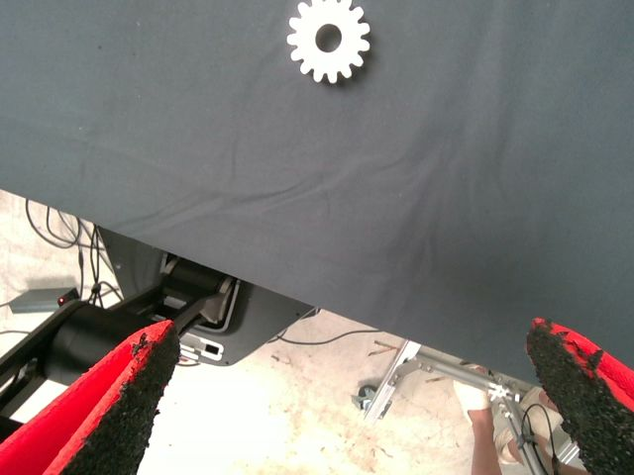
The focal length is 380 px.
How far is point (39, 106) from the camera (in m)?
0.278
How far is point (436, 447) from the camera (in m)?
1.415
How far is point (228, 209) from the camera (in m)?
0.297
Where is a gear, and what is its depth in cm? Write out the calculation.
Position in the image: (333, 15)
Endpoints: (287, 42), (368, 42)
Size in pixels = 368 - 287 = 81 px
Real size ~ 4.9 cm
Depth = focal length * real size / size in pixels = 380 * 4.9 / 81 = 23.0 cm
